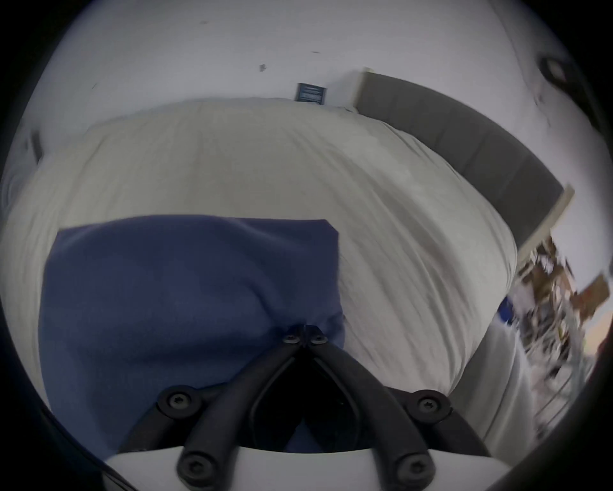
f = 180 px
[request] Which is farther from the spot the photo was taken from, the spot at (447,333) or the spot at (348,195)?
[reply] the spot at (348,195)
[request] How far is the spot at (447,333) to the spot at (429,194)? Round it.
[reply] about 31 cm
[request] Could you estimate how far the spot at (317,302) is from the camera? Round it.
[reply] about 12 cm
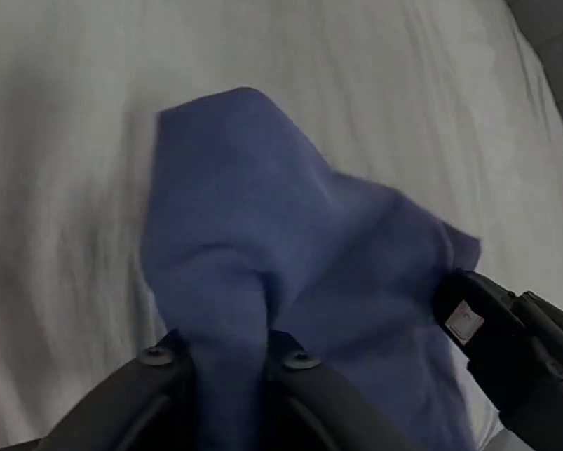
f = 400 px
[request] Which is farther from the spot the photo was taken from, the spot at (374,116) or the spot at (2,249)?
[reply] the spot at (374,116)
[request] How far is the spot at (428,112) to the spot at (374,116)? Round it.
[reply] about 10 cm
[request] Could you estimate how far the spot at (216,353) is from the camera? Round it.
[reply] about 10 cm
